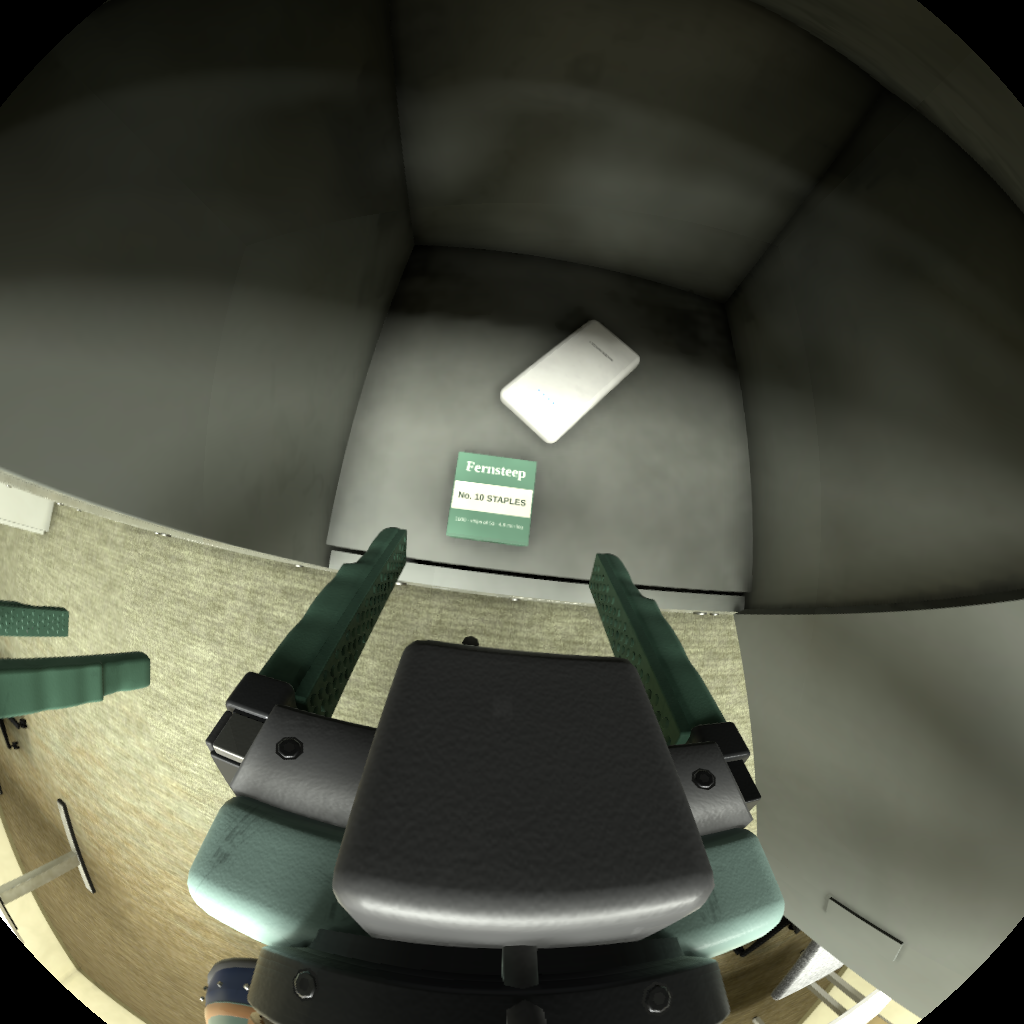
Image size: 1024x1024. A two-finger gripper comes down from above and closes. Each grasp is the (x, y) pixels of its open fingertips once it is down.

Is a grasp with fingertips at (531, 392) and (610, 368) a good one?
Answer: No

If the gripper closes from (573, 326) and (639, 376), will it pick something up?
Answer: No

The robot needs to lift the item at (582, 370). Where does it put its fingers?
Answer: [[539, 351], [607, 410]]

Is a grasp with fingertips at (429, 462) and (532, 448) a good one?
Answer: No

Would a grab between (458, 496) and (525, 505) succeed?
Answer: No

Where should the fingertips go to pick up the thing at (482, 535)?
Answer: [[439, 494], [544, 507]]

